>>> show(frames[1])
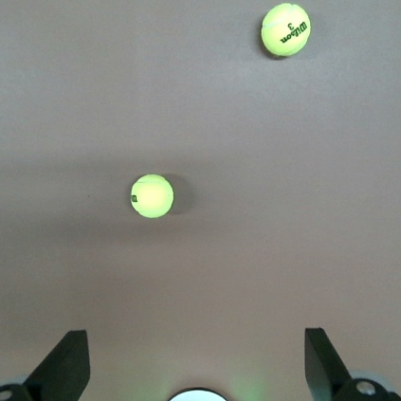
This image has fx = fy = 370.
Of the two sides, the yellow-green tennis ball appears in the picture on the right.
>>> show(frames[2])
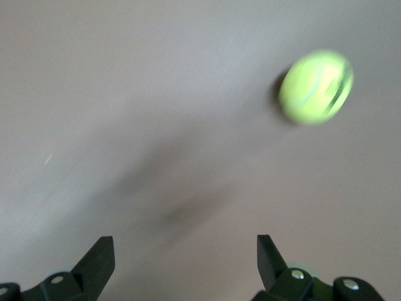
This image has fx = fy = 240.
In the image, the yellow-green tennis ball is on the right.
